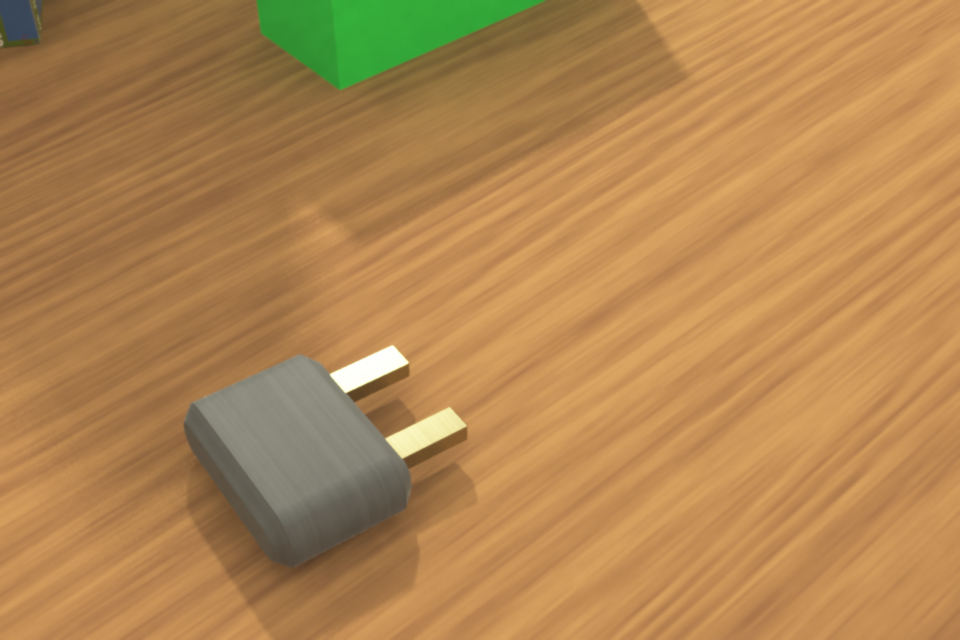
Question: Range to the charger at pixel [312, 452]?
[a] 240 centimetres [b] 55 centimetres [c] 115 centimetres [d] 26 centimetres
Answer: d

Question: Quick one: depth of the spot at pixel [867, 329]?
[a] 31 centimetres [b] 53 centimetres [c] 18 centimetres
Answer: a

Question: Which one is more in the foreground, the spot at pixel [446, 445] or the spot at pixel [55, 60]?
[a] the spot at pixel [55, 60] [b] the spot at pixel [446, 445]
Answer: b

